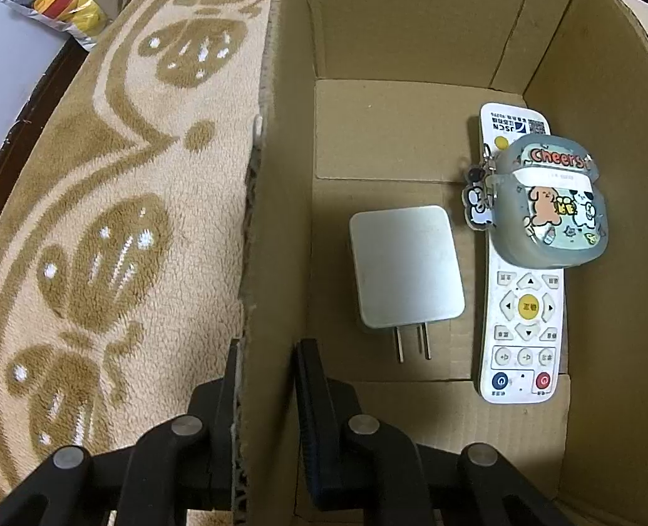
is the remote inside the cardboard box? Yes, the remote is in the box.
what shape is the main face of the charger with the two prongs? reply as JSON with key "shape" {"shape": "rounded square"}
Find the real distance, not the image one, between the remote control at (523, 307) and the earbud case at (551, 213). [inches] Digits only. 1.8
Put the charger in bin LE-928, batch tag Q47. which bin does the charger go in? LE-928
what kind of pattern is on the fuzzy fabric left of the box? brown swirls and butterfly-like motifs
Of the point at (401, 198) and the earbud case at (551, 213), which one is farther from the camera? point at (401, 198)
